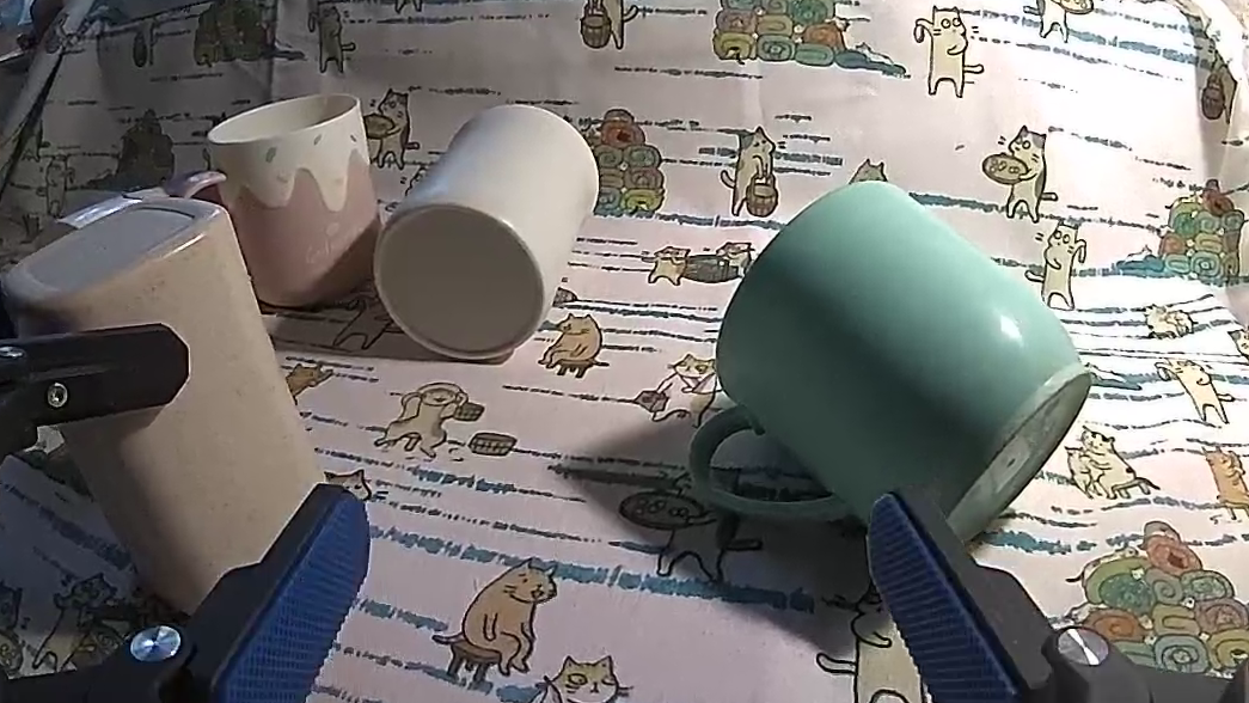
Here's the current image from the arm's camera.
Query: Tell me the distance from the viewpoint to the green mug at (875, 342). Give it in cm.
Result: About 18 cm
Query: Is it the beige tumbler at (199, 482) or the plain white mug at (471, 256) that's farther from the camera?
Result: The plain white mug
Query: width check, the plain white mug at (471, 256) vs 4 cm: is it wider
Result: Yep
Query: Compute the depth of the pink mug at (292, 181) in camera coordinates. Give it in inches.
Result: About 12 in
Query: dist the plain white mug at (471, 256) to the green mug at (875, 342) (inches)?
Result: About 6 in
